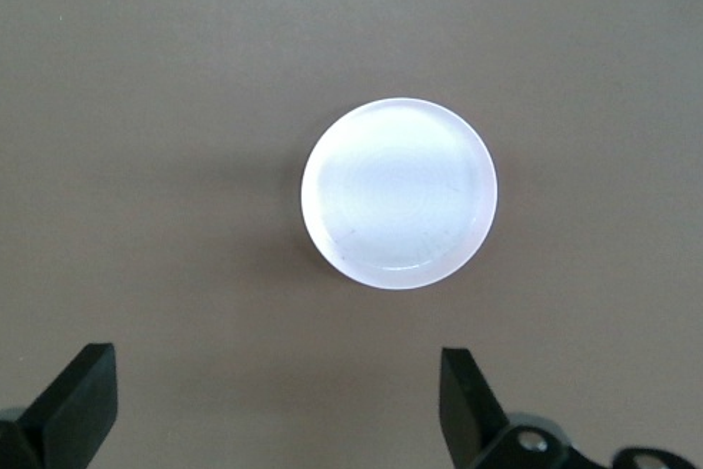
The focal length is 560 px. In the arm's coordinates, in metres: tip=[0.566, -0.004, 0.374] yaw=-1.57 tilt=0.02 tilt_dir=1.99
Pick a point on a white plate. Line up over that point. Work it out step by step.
White plate: pixel (399, 178)
Spot straight below the gripper: (310, 175)
Error right in the picture ≈ 0.086 m
Error up in the picture ≈ -0.006 m
Picture right, in the arm's axes = (cos(yaw), sin(yaw)) = (cos(-1.57), sin(-1.57)) = (0.001, -1.000)
Picture up, in the arm's axes = (-sin(yaw), cos(yaw)) = (1.000, 0.001)
Move = error right × picture right + error up × picture up = 0.086 × (0.001, -1.000) + (-0.006) × (1.000, 0.001) = (-0.006, -0.086) m
New position = tip + move = (0.566, -0.004) + (-0.006, -0.086) = (0.560, -0.090) m
Length of the move = √((-0.006)² + (-0.086)²) = 0.086 m
Lined up before moving (within 0.02 m)? 0.086 ≥ 0.02, so no
